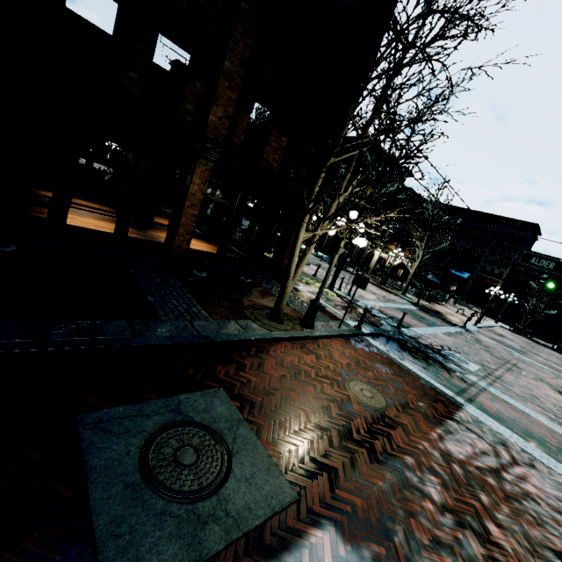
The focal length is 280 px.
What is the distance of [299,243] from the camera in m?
7.50

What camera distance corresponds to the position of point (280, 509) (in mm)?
3205

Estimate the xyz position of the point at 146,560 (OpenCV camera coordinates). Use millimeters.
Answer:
(-1144, 2374, 2385)

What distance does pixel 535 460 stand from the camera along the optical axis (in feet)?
20.9

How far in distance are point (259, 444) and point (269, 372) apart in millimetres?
1871

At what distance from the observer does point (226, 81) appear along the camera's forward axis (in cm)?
830

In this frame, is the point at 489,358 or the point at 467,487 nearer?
the point at 467,487

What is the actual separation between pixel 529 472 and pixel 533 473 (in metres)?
0.09

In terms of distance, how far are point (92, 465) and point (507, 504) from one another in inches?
246

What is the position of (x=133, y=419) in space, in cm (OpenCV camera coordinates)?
(-189, 178, 362)

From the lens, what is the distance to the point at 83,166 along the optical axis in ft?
103

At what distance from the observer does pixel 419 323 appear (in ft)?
53.3

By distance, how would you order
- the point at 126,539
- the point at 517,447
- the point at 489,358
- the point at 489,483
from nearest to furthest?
the point at 126,539 → the point at 489,483 → the point at 517,447 → the point at 489,358

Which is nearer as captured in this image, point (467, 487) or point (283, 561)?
point (283, 561)

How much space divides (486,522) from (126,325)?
664cm

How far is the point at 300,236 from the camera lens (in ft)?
24.4

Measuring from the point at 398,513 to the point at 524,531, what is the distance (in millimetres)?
2288

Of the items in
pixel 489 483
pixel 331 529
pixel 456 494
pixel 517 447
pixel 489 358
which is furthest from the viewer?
pixel 489 358

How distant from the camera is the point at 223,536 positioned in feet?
9.05

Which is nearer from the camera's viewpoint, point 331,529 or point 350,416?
point 331,529

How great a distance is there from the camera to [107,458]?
3.04 m

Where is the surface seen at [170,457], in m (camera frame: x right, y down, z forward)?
(-1.30, 2.08, 3.32)

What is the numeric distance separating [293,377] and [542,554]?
14.3 ft
